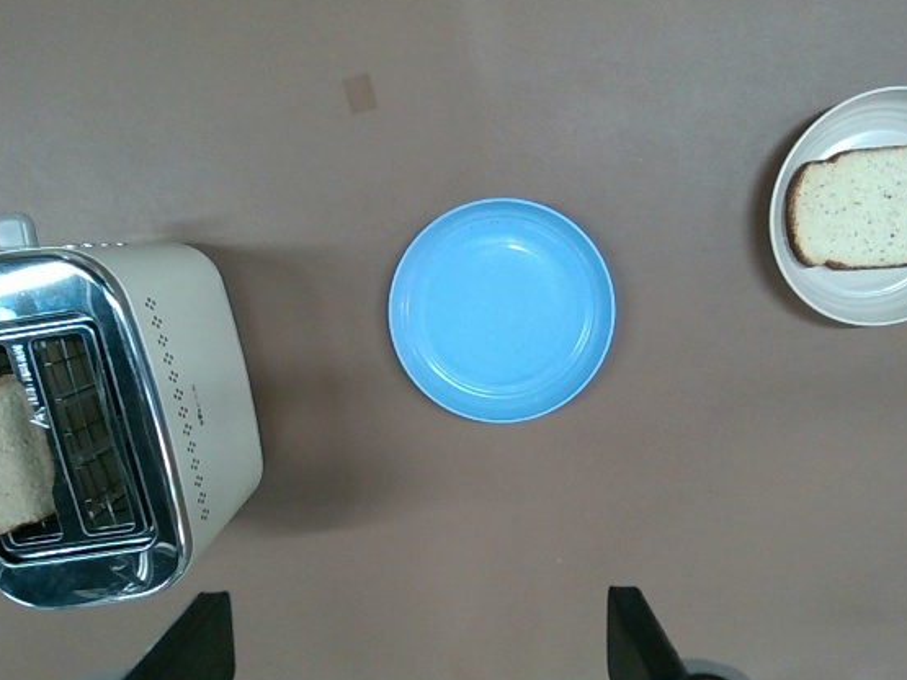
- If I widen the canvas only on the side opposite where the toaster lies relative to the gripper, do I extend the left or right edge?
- Right
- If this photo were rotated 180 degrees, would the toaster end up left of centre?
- No
